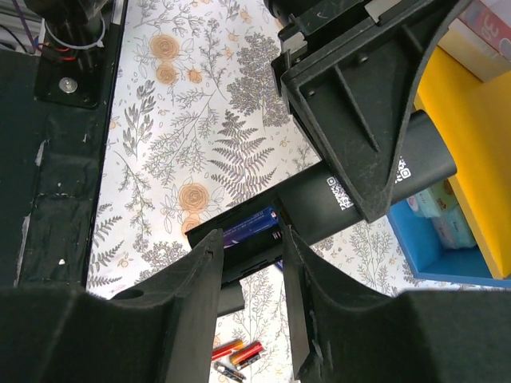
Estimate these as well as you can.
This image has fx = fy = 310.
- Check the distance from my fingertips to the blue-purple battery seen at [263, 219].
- 2.7 centimetres
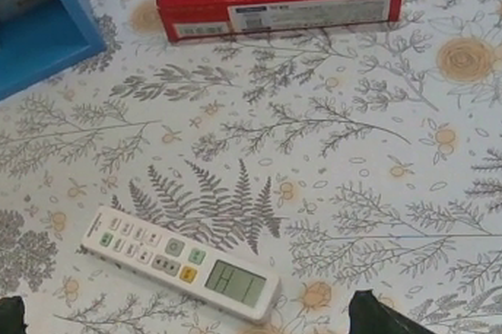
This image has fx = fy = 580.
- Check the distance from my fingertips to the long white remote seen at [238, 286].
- 24.0 centimetres
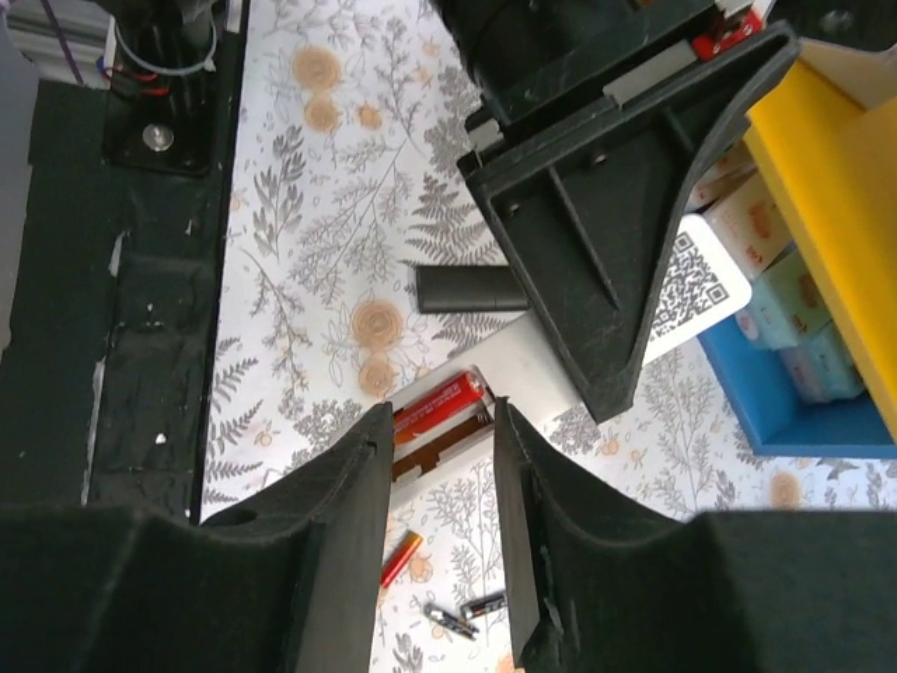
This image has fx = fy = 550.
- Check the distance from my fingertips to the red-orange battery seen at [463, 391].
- 3.3 centimetres
